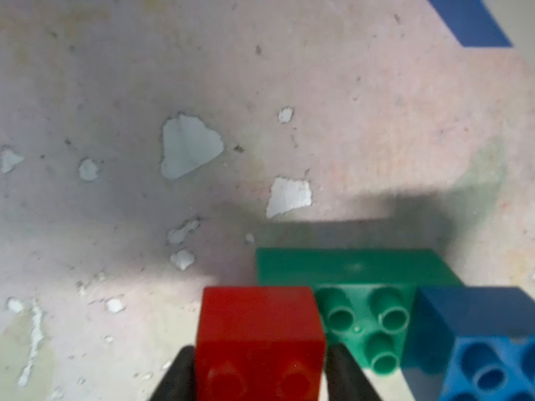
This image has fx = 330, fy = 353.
Q: How far must the arm move sideways so the gripper is aligned with the blue brick at <486, 356>? Measure in inches.
A: right 2.1 inches
Q: What is the forward (approach-axis) distance from the jaw tips to the long green brick at <357, 294>? Measure in inches.
A: 0.3 inches
Q: Describe the move, relative to the hand, that would put the fingertips at the red brick at <259, 335>. Measure in inches.
A: left 0.0 inches, then up 0.7 inches, then back 0.4 inches
Q: what's the side-to-side gap from the fingers to the long green brick at <357, 294>
Measure in inches.
A: right 1.1 inches
Q: How far is the long green brick at <357, 294> displaced vertically from the end effector's aim, in the end effector frame? Measure in inches.
A: up 0.4 inches
